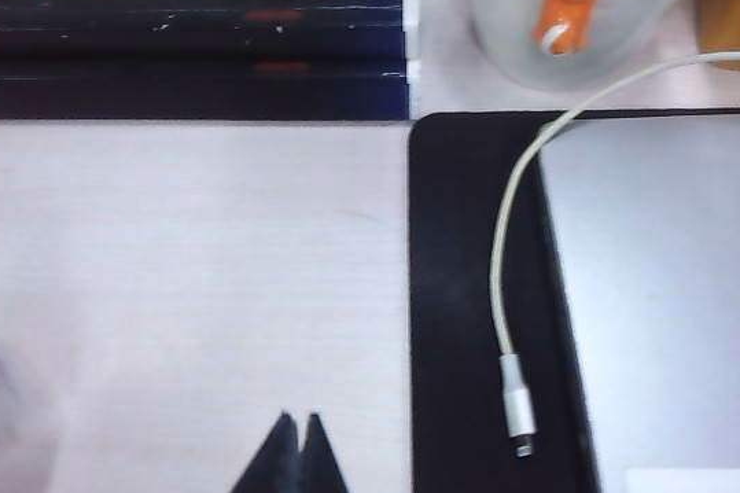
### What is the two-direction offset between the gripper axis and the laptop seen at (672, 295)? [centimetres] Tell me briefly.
Shift 11 centimetres to the right and 7 centimetres down.

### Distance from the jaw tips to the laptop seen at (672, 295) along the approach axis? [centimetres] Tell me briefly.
Roughly 11 centimetres ahead of the tips.

